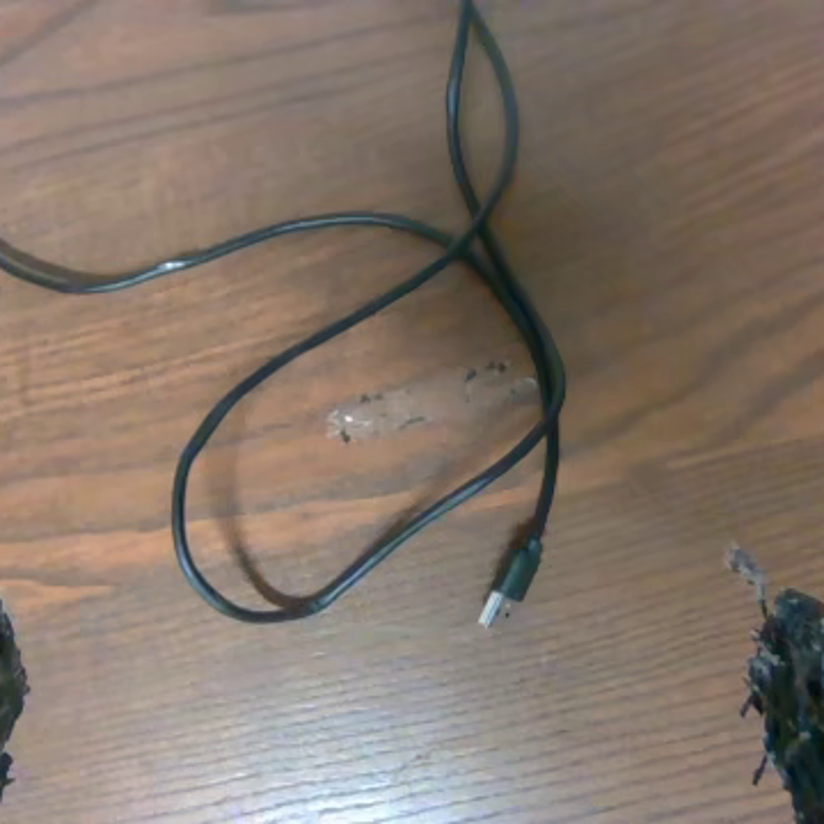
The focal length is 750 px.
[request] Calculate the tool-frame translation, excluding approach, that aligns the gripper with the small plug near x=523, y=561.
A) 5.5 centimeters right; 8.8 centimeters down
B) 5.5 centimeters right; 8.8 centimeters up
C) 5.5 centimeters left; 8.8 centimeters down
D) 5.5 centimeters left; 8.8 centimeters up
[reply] A
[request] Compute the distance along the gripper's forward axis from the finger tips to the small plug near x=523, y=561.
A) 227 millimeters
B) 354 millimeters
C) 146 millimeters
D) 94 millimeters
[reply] C
